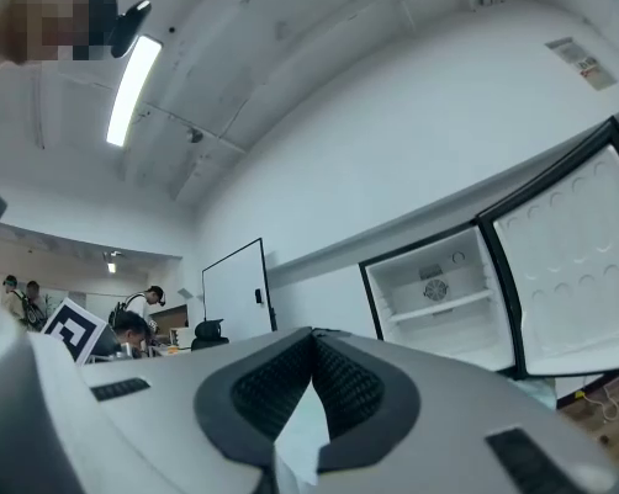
Operator: Give the depth of point (x=340, y=122) relative to the camera. Answer in m. No need to be exact.
Robot: ~1.3 m.
Operator: Which is further into the scene, the fridge at (x=439, y=295) or point (x=181, y=195)?
Robot: Point (x=181, y=195).
Operator: For this image, determine the depth of point (x=222, y=136). Answer in m. No need to be exact.
Robot: ~1.8 m.
Operator: What distance is point (x=197, y=226) from the camera at, in m? No need to be exact.
Robot: ~2.9 m.
Operator: Say the depth of point (x=434, y=171). Answer in m. No need to be exact.
Robot: ~0.9 m.
Operator: I'm checking: point (x=305, y=298) further than 2 m from the camera?
Robot: No.
Operator: Is point (x=364, y=202) less than 0.8 m away from where the picture was taken?
Robot: No.
